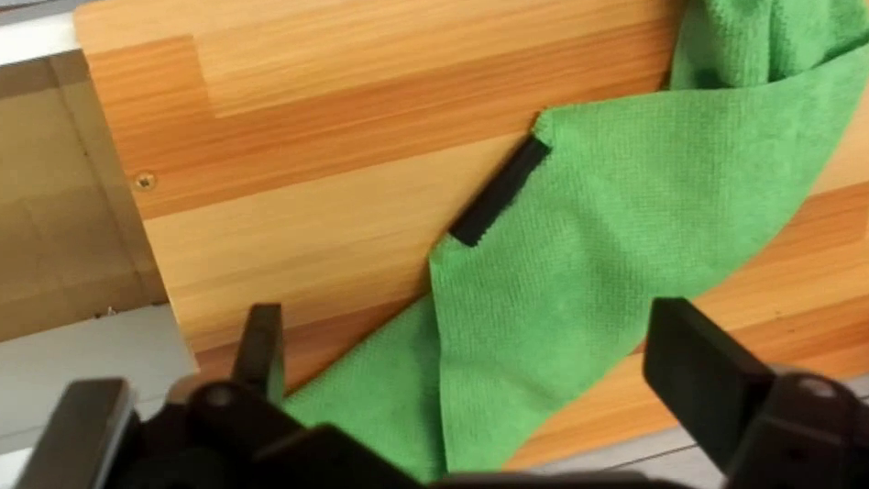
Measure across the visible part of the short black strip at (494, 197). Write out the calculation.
Physical span: about 4.8 cm
Edge pixels: (459, 240), (540, 142)
Span in the image = sqrt((540 - 459)^2 + (240 - 142)^2) = 127 px
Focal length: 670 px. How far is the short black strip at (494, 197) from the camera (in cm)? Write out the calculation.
Depth = focal length * physical span / span in the image = 670 * 4.8 / 127 = 25.3 cm
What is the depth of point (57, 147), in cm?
32.5
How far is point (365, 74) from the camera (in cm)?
24.4
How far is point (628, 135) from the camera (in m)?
0.256
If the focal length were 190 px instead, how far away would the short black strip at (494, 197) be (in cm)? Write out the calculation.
Depth = focal length * physical span / span in the image = 190 * 4.8 / 127 = 7.2 cm
